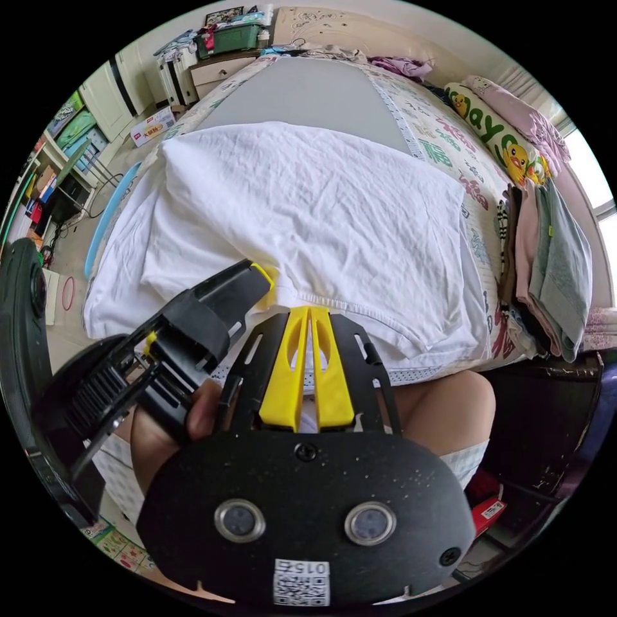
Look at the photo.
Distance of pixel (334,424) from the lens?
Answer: around 58 millimetres
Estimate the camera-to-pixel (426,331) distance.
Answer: around 242 millimetres
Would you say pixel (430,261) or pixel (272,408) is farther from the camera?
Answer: pixel (430,261)
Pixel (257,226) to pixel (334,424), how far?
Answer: around 244 millimetres
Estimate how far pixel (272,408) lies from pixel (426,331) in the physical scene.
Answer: around 262 millimetres
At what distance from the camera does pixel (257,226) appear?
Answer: around 225 millimetres
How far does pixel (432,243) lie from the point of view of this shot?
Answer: around 260 millimetres
